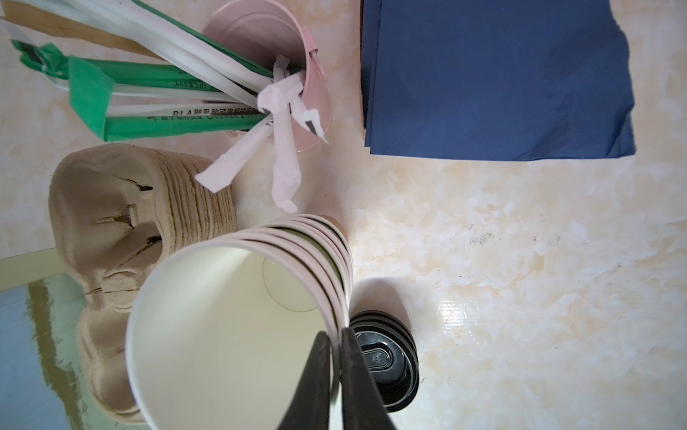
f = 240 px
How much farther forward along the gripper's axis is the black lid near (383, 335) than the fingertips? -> Approx. 11.1 cm.
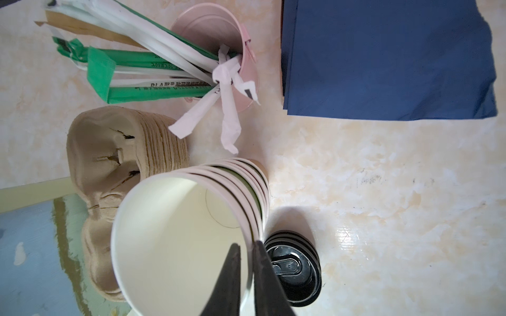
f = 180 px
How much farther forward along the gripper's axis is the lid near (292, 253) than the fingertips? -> Approx. 11.5 cm.
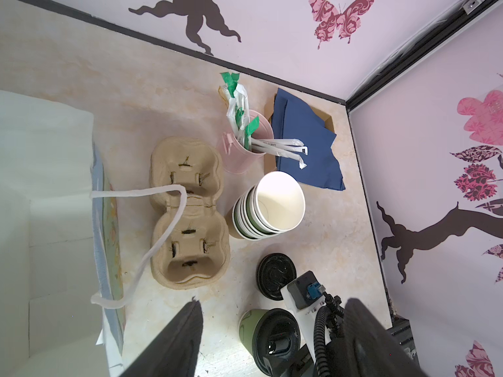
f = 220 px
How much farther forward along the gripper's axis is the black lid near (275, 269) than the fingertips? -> Approx. 30.9 cm.
